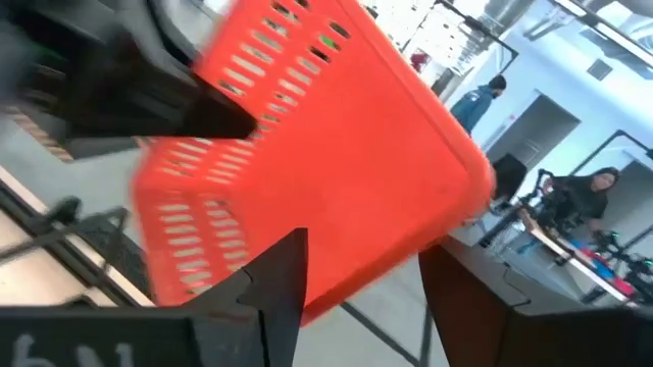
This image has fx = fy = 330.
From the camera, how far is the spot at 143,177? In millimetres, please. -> 165 mm
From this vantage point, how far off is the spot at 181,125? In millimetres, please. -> 139 mm
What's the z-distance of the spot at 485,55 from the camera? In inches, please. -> 146.4 in
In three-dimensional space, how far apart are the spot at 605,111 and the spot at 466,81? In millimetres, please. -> 1508 mm
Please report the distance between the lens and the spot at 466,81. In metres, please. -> 3.850 m
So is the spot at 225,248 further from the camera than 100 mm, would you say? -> Yes
